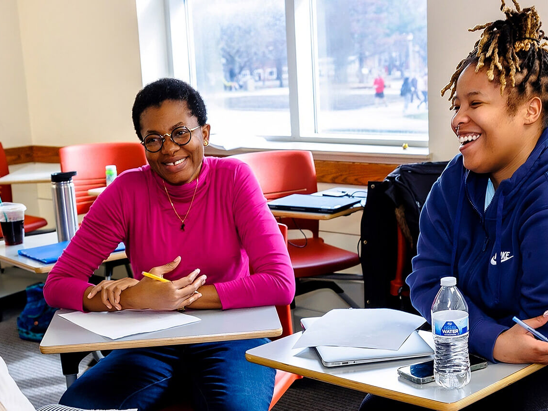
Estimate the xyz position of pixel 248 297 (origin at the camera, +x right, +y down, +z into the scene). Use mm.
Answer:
(-65, 237, 2052)

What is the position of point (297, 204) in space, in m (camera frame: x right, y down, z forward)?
(0.10, 0.00, 3.37)

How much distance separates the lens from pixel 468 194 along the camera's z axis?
1.87 metres

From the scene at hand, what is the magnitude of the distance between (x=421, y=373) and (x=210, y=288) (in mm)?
743

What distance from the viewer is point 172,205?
2.31 meters

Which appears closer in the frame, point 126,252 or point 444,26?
point 126,252

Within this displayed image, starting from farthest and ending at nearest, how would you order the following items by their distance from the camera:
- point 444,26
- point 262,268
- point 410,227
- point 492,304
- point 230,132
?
point 230,132 → point 444,26 → point 410,227 → point 262,268 → point 492,304

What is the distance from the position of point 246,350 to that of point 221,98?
9.82 feet

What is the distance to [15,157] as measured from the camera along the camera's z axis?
5.42 metres

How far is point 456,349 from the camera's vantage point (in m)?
1.45

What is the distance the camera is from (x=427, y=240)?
76.9 inches

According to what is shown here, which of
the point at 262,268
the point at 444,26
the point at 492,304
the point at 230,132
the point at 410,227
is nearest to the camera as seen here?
the point at 492,304

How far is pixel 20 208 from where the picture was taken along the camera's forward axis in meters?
3.18

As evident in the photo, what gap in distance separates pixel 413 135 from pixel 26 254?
2030 millimetres

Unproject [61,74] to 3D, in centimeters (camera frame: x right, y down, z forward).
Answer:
(-137, -85, 522)

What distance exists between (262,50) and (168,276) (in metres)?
2.55

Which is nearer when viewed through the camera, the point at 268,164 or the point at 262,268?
the point at 262,268

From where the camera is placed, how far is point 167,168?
2.27 meters

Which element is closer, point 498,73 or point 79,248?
point 498,73

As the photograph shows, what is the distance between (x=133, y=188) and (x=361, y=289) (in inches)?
73.7

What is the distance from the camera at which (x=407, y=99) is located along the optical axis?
159 inches

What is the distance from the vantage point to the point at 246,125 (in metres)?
4.81

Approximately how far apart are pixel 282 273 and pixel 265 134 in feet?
8.64
